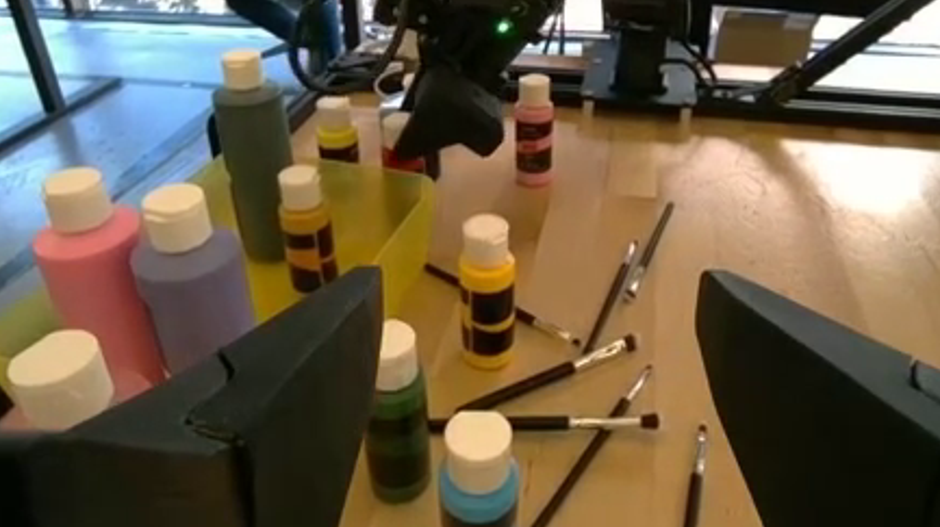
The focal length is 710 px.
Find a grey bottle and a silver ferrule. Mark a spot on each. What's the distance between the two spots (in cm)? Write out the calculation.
Grey bottle: at (246, 100), depth ≈ 49.0 cm
Silver ferrule: at (608, 352), depth ≈ 45.5 cm
Offset in the image plane ≈ 29.8 cm
Depth offset = 49.0 − 45.5 = 3.5 cm
Straight-line distance = √(offset in the image plane² + depth offset²) = √(29.8² + 3.5²) = 30.0 cm
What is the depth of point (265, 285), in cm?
52.9
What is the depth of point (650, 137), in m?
0.742
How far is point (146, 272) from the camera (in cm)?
31.6
